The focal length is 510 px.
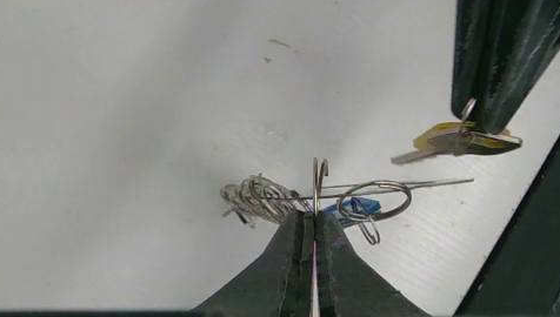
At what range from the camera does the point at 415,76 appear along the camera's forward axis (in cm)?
40.5

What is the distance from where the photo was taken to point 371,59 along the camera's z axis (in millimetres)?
404

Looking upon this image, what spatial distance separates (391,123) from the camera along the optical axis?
0.401 m

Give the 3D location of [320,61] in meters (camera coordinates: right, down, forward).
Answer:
(0.033, -0.076, 0.402)

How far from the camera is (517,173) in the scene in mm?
403

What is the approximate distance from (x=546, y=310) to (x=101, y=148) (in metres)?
0.372

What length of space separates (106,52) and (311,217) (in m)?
0.309

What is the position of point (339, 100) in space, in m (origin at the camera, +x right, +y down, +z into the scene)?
(0.048, -0.046, 0.401)

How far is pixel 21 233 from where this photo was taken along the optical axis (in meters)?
0.385

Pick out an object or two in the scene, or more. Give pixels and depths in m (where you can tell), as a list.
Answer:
- blue key [358, 207]
- keyring [407, 202]
- yellow key [461, 140]: 0.140 m

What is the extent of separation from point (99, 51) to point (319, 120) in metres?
0.174

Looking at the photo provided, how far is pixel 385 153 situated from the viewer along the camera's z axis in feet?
1.310

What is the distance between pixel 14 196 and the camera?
1.268 feet

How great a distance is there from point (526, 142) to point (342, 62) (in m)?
0.165

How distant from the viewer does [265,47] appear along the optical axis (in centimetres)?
40.1
